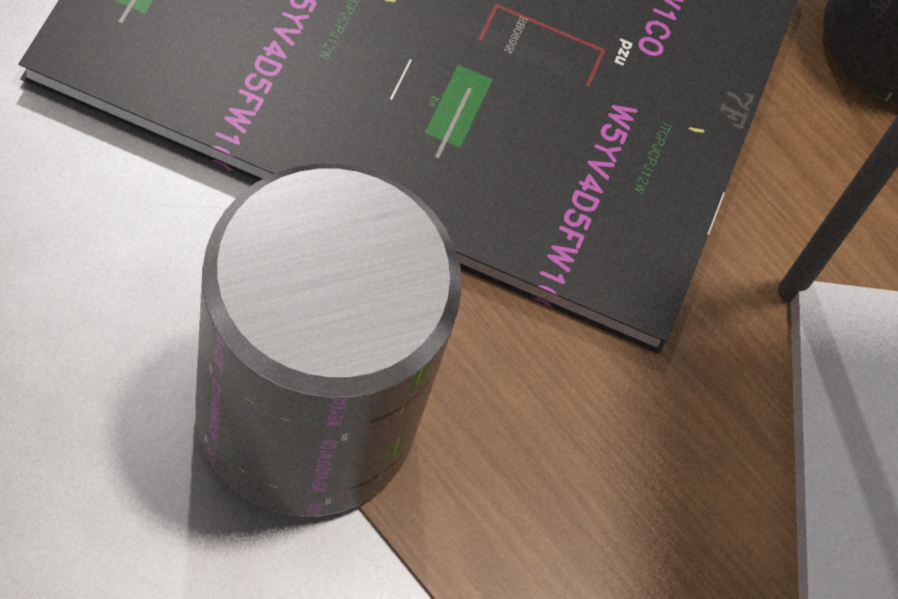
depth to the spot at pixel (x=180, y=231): 63.3 centimetres.
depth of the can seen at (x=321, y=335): 50.0 centimetres.
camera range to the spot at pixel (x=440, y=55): 66.5 centimetres.
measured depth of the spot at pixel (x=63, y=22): 64.8 centimetres.
